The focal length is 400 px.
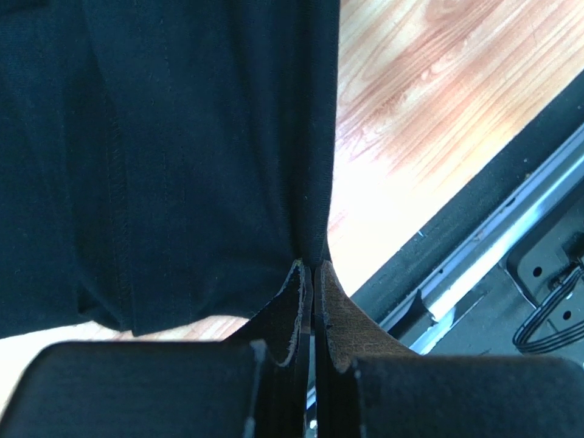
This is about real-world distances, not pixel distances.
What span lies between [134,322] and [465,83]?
0.612ft

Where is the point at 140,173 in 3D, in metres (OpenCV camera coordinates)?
(-0.060, -0.018, 0.160)

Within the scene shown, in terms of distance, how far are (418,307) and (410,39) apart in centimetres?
13.6

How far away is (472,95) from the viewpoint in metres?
0.187

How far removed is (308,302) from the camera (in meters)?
0.103

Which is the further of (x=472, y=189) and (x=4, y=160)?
(x=472, y=189)

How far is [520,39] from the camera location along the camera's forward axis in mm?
185

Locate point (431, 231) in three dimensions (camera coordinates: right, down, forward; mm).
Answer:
(77, 7, 215)

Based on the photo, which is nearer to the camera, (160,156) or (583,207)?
(160,156)

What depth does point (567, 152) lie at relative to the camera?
0.712 ft

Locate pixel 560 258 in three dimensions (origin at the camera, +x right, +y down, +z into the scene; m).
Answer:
(0.150, 0.022, 0.210)

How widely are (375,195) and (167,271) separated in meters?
0.100

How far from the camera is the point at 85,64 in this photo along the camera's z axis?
149mm

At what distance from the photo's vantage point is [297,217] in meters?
0.173

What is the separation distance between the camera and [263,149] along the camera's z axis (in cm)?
16.6

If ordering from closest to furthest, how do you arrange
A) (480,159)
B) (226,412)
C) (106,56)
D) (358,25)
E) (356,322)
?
(226,412) < (356,322) < (106,56) < (358,25) < (480,159)

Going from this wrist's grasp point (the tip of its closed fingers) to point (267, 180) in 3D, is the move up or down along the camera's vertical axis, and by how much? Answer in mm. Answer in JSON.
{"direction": "up", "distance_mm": 37}

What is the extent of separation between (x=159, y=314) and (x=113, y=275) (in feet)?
0.084

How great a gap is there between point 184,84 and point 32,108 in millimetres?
55

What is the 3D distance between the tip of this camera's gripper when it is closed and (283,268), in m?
0.031

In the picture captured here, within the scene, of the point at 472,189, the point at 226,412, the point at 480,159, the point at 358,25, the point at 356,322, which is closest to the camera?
the point at 226,412

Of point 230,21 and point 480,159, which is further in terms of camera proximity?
point 480,159

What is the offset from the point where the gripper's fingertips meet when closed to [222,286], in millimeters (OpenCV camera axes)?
(-39, 9, 27)

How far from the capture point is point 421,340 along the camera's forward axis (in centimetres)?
21.2

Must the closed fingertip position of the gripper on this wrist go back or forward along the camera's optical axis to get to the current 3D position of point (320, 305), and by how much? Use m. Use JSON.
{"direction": "back", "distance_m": 0.049}

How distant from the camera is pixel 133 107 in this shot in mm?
154

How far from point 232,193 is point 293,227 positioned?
0.030 meters
